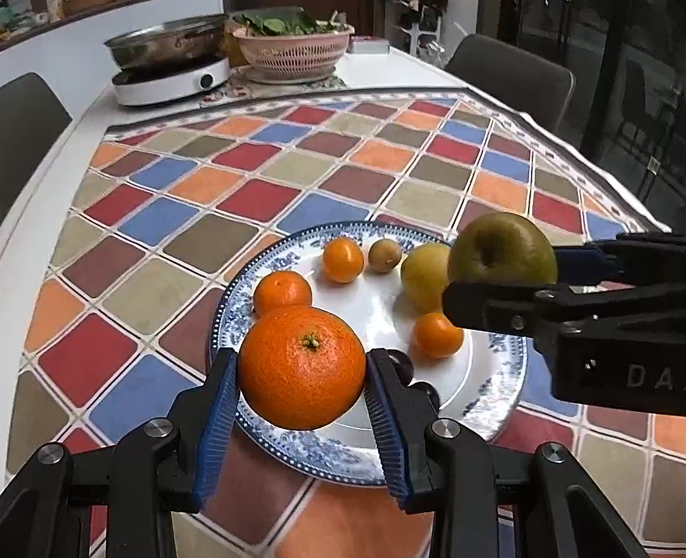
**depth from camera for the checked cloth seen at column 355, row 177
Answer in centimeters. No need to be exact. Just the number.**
41

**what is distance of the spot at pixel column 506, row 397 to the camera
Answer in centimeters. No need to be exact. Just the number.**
21

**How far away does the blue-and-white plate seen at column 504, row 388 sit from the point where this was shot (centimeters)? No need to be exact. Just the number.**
22

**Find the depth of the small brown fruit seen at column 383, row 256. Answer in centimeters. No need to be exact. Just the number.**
29

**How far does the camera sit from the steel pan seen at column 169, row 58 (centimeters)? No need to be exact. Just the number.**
54

